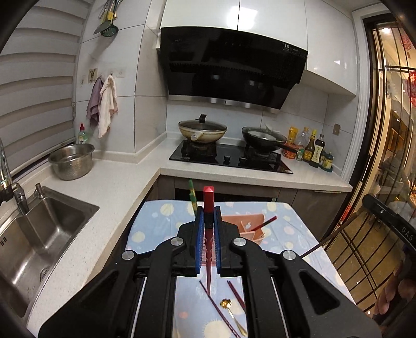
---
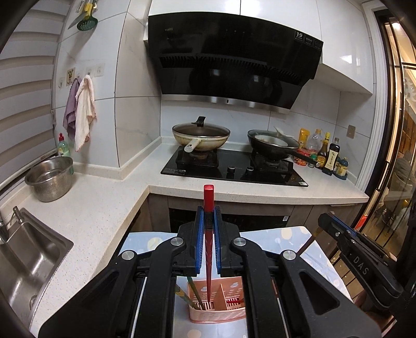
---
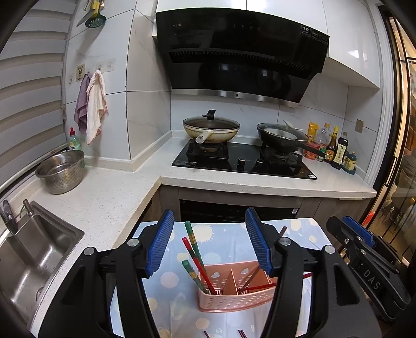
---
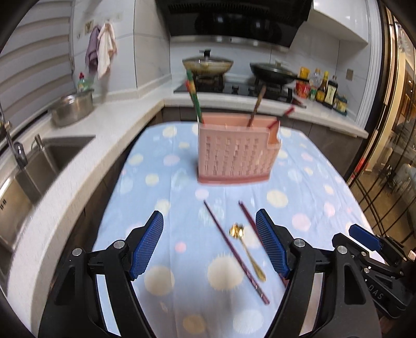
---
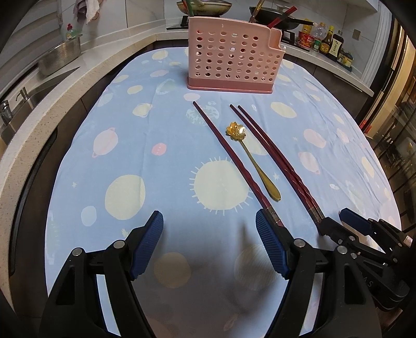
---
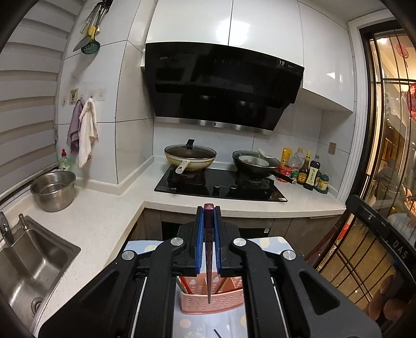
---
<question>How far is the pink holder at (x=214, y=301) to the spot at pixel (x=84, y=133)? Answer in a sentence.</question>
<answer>The actual distance between the pink holder at (x=214, y=301) and the spot at pixel (x=84, y=133) is close to 31.1 in.</answer>
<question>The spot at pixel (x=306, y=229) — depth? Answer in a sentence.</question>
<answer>The camera is separated from the spot at pixel (x=306, y=229) by 32.2 in.</answer>
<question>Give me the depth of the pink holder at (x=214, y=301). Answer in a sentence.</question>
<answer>The scene depth at the pink holder at (x=214, y=301) is 10.7 in.</answer>
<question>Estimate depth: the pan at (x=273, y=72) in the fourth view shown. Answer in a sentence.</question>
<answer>The distance between the lens and the pan at (x=273, y=72) in the fourth view shown is 29.1 in.</answer>
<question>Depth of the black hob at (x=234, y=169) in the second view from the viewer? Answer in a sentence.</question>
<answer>The black hob at (x=234, y=169) in the second view appears at a camera distance of 29.8 in.</answer>
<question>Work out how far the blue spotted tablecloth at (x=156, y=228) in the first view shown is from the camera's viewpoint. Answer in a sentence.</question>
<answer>The blue spotted tablecloth at (x=156, y=228) in the first view shown appears at a camera distance of 19.3 in.</answer>
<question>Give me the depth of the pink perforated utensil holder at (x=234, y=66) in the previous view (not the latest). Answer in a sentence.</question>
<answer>The estimated depth of the pink perforated utensil holder at (x=234, y=66) in the previous view (not the latest) from the camera is 9.6 in.</answer>
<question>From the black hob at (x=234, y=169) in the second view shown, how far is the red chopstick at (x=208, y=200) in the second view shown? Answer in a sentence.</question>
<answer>Measured in 3D, the distance from the black hob at (x=234, y=169) in the second view shown to the red chopstick at (x=208, y=200) in the second view shown is 25.9 in.</answer>
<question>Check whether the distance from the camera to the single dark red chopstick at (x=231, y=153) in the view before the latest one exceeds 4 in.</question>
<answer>yes</answer>
